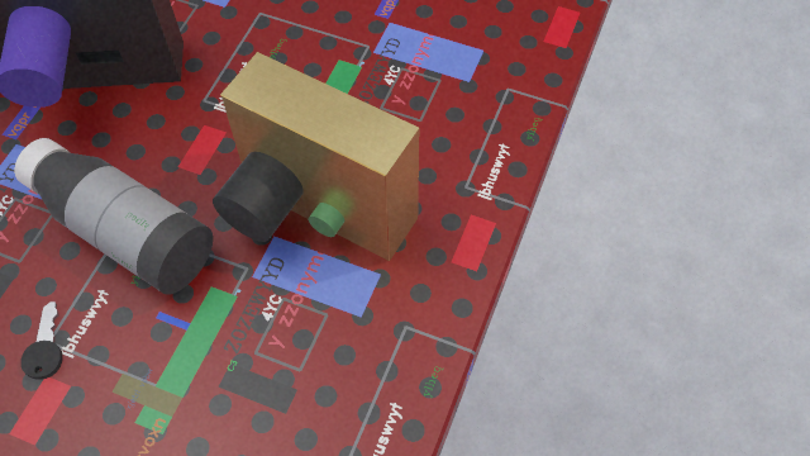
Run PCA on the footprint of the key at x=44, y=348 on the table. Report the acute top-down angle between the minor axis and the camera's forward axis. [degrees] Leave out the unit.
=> 80
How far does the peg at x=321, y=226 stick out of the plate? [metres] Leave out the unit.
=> 0.010
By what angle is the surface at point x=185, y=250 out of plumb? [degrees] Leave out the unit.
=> 0
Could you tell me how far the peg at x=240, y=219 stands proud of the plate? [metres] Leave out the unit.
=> 0.033
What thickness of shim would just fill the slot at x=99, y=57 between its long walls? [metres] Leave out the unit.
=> 0.011
